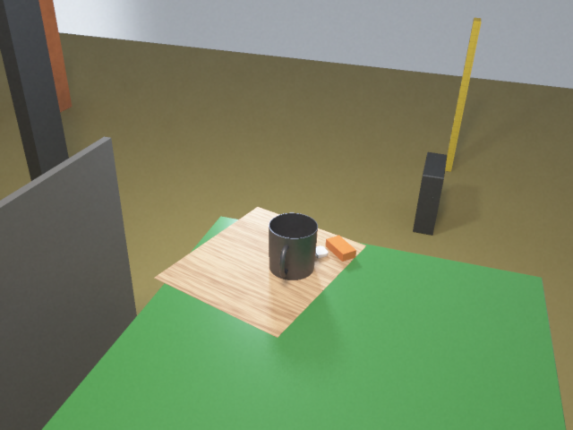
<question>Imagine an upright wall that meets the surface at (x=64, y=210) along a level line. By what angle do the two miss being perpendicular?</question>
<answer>approx. 90°</answer>
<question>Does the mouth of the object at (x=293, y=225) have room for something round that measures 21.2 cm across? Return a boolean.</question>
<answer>false</answer>
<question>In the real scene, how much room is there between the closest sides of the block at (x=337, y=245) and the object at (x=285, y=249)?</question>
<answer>approx. 5.7 cm</answer>
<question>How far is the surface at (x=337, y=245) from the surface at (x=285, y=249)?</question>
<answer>approx. 18.0 cm</answer>
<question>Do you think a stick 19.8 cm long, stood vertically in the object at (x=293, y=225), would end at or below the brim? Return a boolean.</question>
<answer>false</answer>
